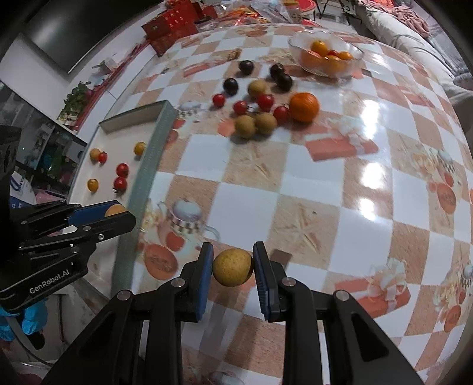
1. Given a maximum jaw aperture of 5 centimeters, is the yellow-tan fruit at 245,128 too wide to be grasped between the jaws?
no
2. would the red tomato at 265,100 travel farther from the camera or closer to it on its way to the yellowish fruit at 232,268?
closer
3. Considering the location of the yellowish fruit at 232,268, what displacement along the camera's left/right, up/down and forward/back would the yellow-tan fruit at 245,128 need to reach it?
left: 1.5 centimeters; down: 12.2 centimeters; back: 9.0 centimeters
